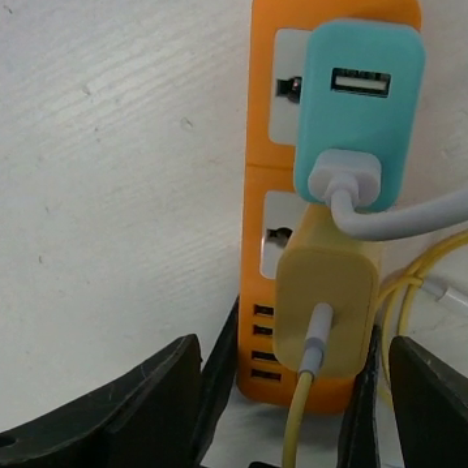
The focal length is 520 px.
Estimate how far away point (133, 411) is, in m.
0.09
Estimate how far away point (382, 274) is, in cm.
21.4
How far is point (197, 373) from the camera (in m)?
0.15
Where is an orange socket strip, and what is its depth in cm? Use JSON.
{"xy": [292, 0], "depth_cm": 14.2}
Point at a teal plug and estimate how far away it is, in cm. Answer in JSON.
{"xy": [364, 65], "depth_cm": 12.7}
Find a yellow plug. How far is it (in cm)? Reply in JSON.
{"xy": [330, 267], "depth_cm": 13.7}
